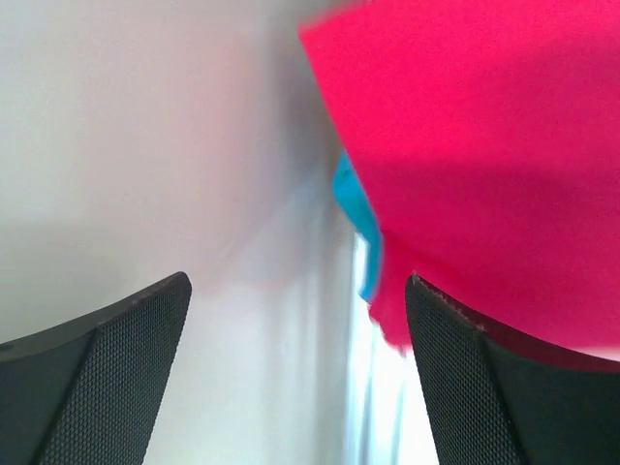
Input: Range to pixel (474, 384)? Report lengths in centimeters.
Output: approximately 8.5 cm
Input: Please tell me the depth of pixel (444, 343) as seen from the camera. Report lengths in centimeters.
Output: approximately 10.4 cm
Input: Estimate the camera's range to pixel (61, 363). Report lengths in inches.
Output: approximately 2.9 in
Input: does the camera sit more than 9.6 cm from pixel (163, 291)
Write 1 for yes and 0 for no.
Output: 1
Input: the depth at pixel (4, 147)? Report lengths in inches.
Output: approximately 5.7 in
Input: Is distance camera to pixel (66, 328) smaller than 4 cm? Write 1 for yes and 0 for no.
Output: 0
